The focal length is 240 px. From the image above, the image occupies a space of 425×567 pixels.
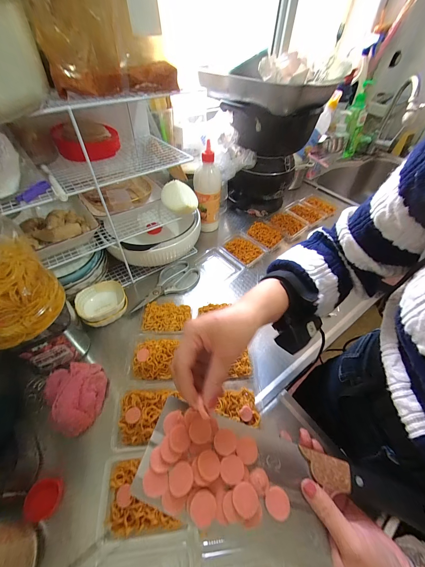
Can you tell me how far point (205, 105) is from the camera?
2.257 feet

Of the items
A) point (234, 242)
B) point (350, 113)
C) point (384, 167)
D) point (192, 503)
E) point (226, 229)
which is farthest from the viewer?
point (384, 167)

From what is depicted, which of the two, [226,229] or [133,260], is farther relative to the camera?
[226,229]

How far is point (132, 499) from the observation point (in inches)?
11.94

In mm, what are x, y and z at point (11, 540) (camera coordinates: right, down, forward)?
(-217, 278, 256)

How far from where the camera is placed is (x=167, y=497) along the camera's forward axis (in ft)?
0.677

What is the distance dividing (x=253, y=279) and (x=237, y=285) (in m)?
0.048

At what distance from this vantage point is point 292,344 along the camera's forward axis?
28.7 centimetres

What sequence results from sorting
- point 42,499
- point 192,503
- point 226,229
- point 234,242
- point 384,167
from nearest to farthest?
point 192,503
point 42,499
point 234,242
point 226,229
point 384,167

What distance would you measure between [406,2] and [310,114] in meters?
0.796

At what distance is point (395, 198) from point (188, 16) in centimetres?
54.0

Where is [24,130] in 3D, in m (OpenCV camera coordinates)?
(-0.317, -0.258, 0.399)

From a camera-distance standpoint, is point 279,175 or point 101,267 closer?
point 101,267

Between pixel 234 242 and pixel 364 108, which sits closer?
pixel 234 242

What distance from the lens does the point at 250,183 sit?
0.759 meters

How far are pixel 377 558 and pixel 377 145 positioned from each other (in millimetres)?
1386

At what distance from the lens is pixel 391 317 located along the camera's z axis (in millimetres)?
307

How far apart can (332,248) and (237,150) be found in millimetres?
457

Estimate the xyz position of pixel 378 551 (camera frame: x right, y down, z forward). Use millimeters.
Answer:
(139, 225, 198)

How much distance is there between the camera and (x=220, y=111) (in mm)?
570

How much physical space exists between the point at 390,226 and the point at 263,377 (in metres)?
0.316

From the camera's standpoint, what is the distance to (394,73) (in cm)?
102.2

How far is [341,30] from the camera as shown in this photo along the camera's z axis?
2.867 feet
